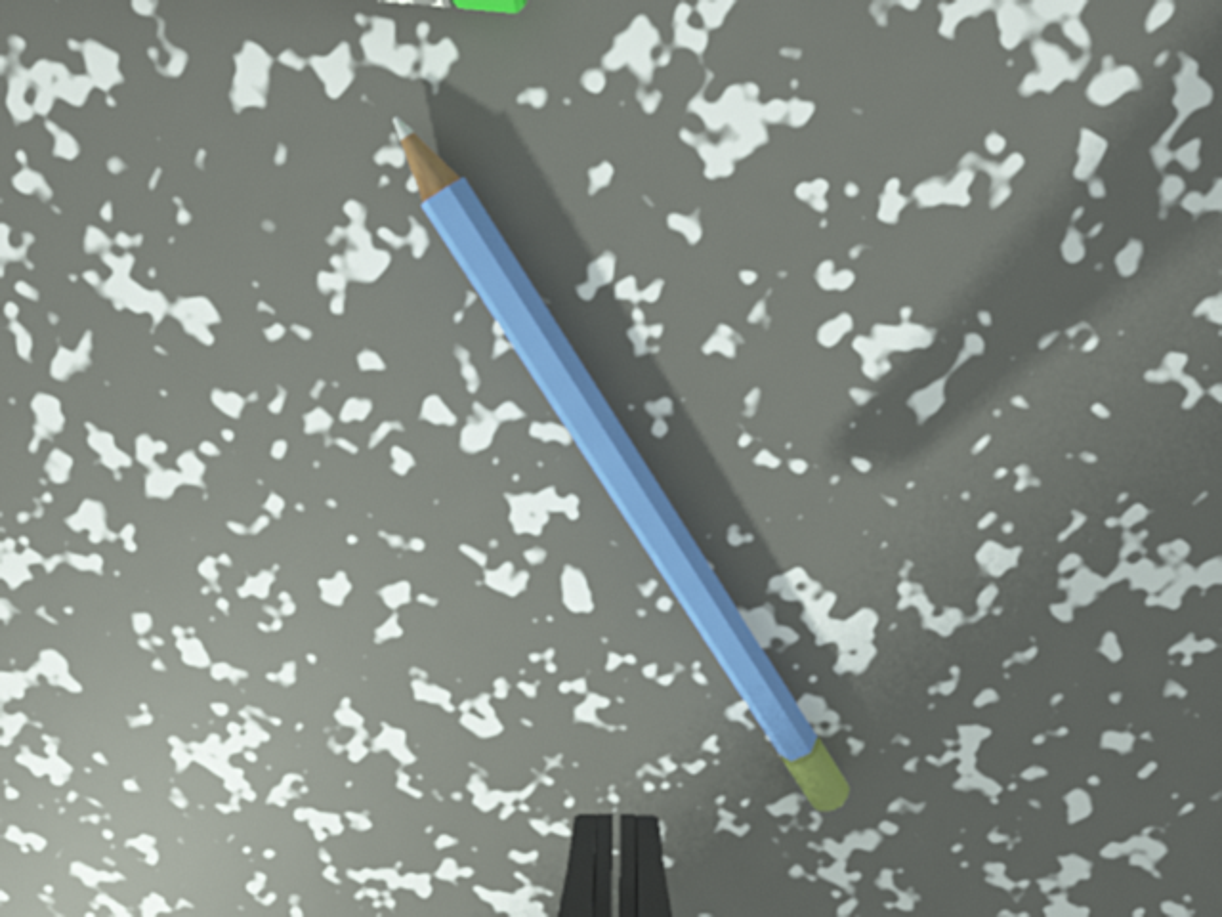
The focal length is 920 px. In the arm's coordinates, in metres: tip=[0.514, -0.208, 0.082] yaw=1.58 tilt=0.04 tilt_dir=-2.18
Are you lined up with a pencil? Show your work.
Pencil: pixel (619, 467)
Where the gripper would land: (624, 684)
Gap right in the picture ≈ -0.002 m
Gap up in the picture ≈ 0.047 m
Picture right, in the arm's axes = (cos(yaw), sin(yaw)) = (cos(1.58), sin(1.58)) = (-0.009, 1.000)
Picture up, in the arm's axes = (-sin(yaw), cos(yaw)) = (-1.000, -0.009)
Move = gap right × picture right + gap up × picture up = -0.002 × (-0.009, 1.000) + 0.047 × (-1.000, -0.009) = (-0.047, -0.002) m
Target = tip + move = (0.514, -0.208) + (-0.047, -0.002) = (0.467, -0.210) m
Distance to move = √((-0.047)² + (-0.002)²) = 0.047 m
Lined up (within 0.02 m)? 0.047 ≥ 0.02, so no
